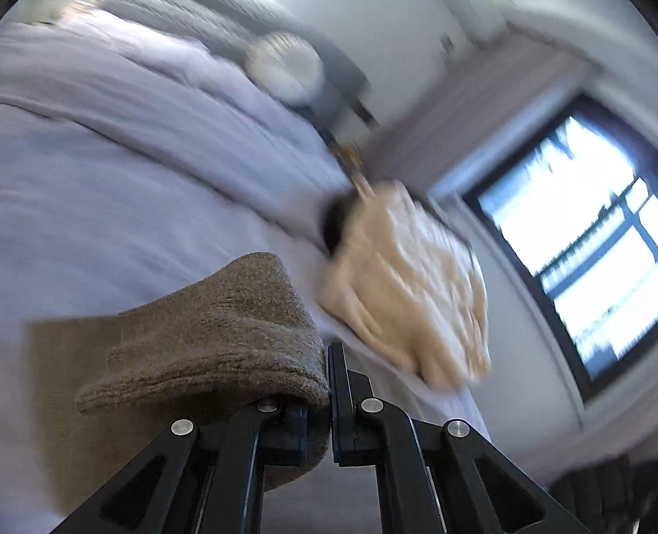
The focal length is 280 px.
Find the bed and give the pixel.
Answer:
(72, 188)

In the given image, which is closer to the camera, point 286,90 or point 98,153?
point 98,153

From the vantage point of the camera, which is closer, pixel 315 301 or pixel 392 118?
pixel 315 301

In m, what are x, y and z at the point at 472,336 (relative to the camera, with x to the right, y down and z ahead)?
(0.303, 0.143, 0.511)

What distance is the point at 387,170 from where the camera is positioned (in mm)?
1482

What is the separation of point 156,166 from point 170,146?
4.1 centimetres

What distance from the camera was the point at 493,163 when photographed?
1230 mm

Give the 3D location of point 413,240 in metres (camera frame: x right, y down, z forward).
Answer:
(0.169, -0.053, 0.533)

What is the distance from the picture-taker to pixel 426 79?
52.37 inches

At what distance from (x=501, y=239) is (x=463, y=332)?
951mm

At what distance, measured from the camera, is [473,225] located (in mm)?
1201

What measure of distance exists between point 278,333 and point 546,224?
4.972ft

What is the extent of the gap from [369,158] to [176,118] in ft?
4.432

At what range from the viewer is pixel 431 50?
3.885 ft

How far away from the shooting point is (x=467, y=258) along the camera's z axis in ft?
1.970

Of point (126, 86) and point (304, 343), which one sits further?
point (126, 86)

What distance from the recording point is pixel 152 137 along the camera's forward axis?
1.067ft

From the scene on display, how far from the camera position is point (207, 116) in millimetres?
465
